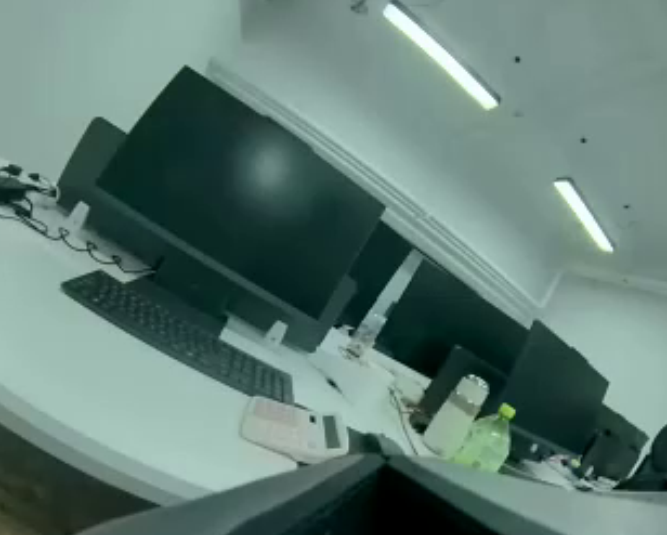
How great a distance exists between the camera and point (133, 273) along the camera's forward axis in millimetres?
660

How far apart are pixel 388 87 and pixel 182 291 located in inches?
130.81

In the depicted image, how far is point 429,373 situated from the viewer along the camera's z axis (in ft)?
3.63

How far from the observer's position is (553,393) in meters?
0.79

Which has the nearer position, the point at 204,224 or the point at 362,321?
the point at 204,224

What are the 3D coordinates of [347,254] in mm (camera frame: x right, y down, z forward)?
(29, -28, 693)

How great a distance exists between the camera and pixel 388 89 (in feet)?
10.68

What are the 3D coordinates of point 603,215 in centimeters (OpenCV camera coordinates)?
(286.1, -61.7, 281.4)

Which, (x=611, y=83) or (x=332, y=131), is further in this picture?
(x=332, y=131)

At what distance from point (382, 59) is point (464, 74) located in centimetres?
126.8

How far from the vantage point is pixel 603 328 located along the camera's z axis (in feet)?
9.08

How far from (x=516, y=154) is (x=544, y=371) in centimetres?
296.9

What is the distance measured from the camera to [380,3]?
2517mm

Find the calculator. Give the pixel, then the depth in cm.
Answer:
(289,423), 44.4 cm

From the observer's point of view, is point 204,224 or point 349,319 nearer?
point 204,224

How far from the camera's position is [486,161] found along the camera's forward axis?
10.967 ft

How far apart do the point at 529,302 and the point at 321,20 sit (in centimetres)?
398.3

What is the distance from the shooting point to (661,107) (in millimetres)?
1587
